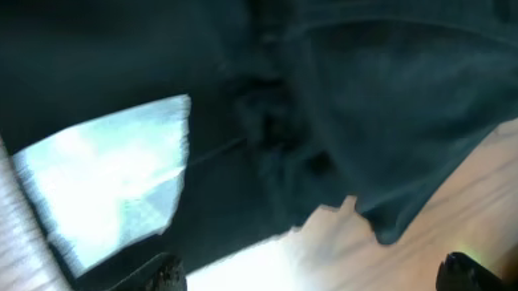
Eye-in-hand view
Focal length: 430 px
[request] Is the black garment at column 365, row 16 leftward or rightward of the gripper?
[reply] right
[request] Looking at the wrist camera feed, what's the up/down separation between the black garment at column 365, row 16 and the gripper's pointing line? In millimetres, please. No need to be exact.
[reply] 36 millimetres up
